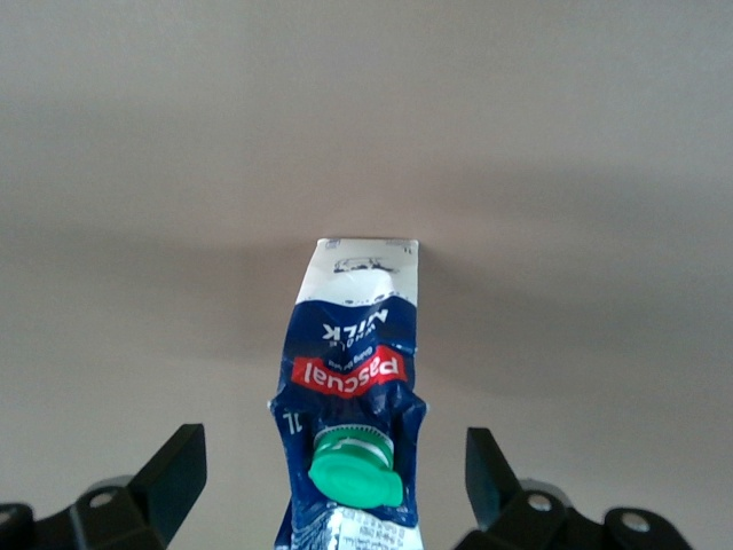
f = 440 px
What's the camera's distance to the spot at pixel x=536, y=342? It's about 35.3cm away.
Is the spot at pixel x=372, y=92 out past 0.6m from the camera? No
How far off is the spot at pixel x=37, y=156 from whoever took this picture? Estimated at 31.2cm.
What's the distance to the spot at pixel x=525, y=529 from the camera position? About 9.5cm.
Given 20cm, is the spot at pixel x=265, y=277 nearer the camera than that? No
